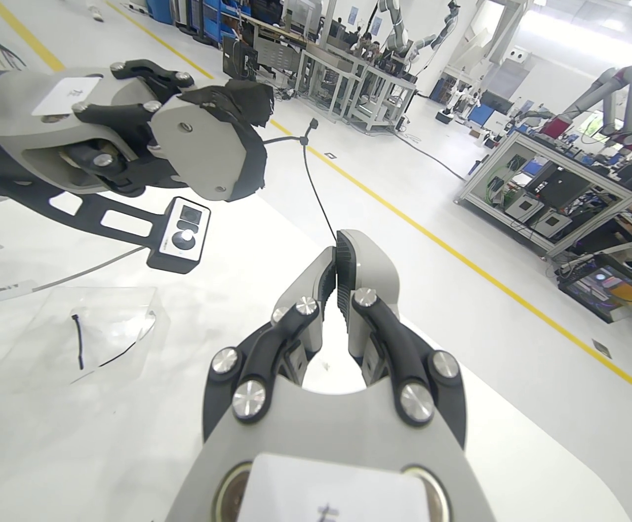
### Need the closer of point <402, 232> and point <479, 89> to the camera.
point <402, 232>

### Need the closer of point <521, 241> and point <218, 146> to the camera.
point <218, 146>

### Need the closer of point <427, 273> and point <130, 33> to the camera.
point <427, 273>

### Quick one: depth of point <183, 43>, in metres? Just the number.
3.40

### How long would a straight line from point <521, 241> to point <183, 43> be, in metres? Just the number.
5.60

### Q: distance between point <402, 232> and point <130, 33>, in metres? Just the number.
4.40

